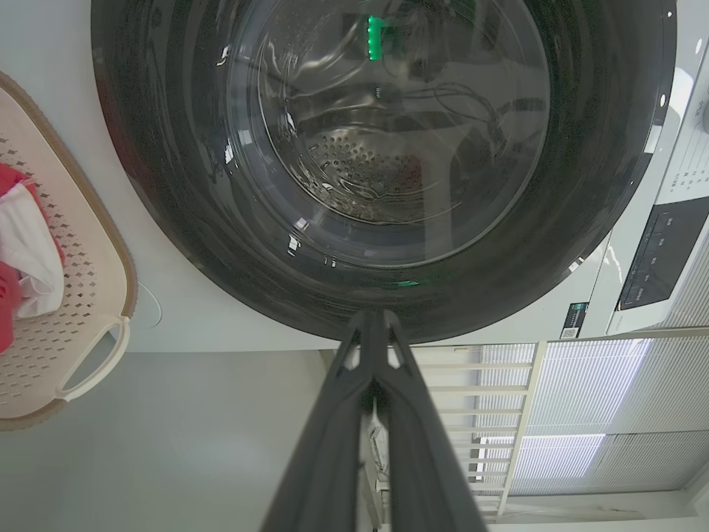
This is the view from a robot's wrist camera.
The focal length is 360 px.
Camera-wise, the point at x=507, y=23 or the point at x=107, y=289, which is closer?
the point at x=507, y=23
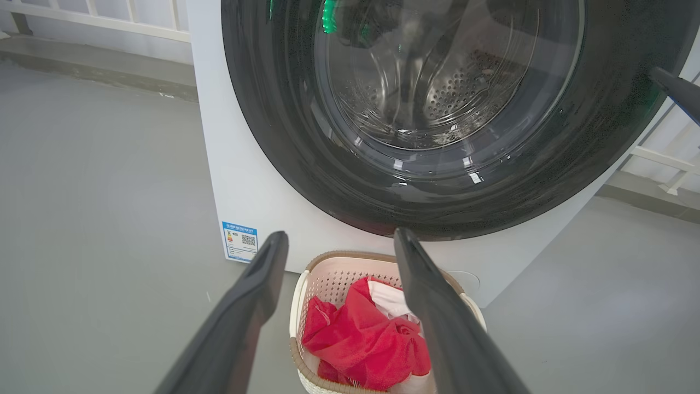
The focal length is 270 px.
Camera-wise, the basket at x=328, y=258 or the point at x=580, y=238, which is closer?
the basket at x=328, y=258
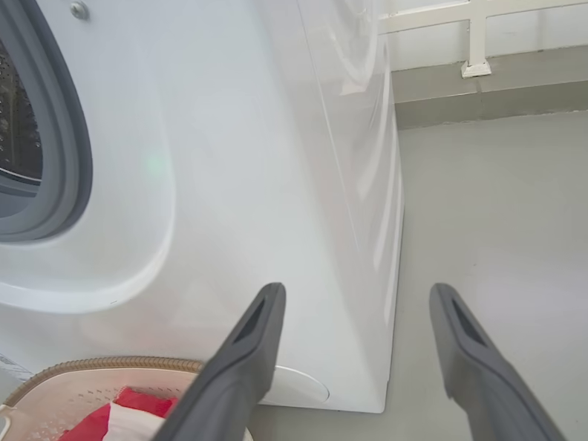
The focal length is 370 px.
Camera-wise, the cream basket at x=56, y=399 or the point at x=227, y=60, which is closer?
the point at x=227, y=60
